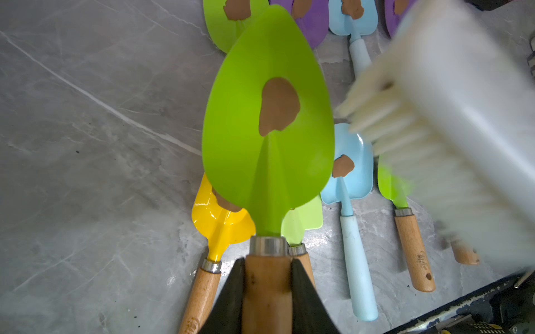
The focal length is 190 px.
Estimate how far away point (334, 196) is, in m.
0.224
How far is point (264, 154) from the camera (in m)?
0.100
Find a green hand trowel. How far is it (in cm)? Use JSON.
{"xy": [268, 156], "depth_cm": 10.0}
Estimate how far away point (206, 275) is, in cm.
17.4
